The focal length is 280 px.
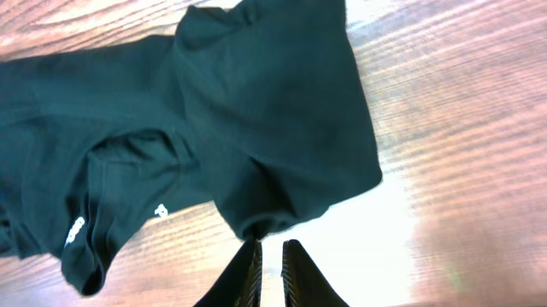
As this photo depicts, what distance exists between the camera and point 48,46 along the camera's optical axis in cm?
22.1

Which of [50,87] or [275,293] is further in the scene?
[275,293]

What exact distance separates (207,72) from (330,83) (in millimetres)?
86

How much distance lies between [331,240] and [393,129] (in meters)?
0.117

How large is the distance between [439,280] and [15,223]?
374mm

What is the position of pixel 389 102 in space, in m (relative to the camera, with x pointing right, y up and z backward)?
(0.088, 0.037, -0.206)

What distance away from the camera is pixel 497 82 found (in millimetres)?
191

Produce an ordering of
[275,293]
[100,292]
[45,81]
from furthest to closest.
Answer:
[100,292]
[275,293]
[45,81]

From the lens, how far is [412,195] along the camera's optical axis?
23.1 centimetres

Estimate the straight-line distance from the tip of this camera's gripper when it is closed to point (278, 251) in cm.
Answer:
18.6

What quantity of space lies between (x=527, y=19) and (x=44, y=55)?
0.352 meters

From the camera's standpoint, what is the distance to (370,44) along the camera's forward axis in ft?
0.631

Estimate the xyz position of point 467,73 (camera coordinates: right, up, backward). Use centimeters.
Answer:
(13.7, 5.5, -19.2)

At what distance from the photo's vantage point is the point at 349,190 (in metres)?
0.207

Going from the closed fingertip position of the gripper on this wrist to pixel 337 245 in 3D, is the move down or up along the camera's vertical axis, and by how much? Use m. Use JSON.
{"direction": "down", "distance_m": 0.052}

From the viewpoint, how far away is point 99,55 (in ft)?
0.667

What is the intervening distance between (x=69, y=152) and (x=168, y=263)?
0.498 ft

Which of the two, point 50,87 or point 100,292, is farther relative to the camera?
point 100,292

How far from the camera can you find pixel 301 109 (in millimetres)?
197

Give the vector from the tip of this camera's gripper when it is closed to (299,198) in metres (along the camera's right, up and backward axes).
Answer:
(0.021, 0.001, -0.112)

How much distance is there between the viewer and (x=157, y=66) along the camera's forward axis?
201 mm

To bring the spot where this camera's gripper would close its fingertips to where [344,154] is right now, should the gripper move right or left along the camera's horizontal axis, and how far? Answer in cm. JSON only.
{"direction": "right", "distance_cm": 5.4}

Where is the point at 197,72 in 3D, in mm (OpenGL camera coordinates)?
(-50, 55, -190)

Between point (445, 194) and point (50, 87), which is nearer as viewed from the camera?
point (50, 87)

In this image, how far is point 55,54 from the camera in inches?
8.32

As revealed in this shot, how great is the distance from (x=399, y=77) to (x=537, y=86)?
92 mm

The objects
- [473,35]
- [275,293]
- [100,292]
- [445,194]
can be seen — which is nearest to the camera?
[473,35]
